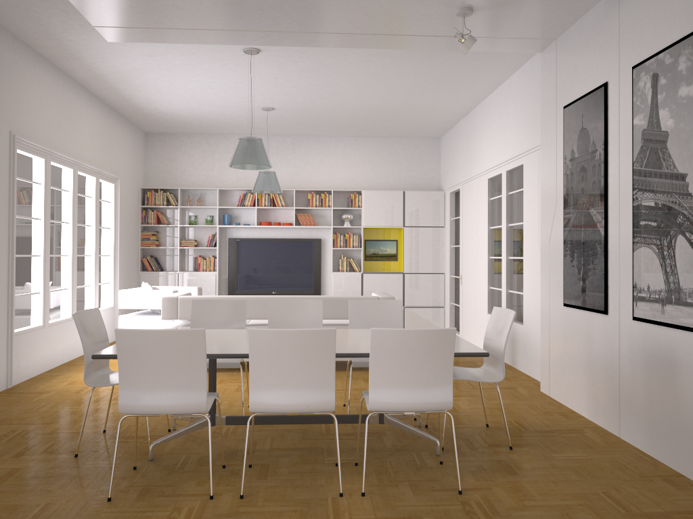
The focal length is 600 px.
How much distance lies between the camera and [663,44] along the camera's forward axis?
386 centimetres

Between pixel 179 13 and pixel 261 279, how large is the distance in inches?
247

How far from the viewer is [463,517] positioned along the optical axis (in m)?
3.03

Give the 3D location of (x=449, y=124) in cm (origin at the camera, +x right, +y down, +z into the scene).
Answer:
(172, -203, 997)

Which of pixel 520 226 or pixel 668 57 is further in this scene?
pixel 520 226

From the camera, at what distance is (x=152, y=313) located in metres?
8.23

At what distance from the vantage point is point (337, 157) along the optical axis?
11017 mm

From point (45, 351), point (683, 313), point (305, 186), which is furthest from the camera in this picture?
point (305, 186)

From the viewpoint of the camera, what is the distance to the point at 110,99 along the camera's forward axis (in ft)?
27.6

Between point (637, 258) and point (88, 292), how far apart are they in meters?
6.84

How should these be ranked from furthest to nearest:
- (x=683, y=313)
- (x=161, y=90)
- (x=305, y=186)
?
(x=305, y=186), (x=161, y=90), (x=683, y=313)

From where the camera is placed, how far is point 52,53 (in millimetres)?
6526

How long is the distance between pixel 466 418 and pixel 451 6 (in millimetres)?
3326

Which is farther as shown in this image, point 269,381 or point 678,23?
point 678,23

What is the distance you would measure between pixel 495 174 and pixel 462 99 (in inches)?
49.6

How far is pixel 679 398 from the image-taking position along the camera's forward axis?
3668mm

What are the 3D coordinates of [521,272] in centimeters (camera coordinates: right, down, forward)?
(204, 30, 700)

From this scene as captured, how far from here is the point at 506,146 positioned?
742 centimetres

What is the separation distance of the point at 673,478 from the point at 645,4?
10.1 feet

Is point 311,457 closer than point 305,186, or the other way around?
point 311,457

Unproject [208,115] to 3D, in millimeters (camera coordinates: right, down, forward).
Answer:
(-2174, -2062, 9426)

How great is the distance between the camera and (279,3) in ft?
15.6

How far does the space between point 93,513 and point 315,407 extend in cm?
124
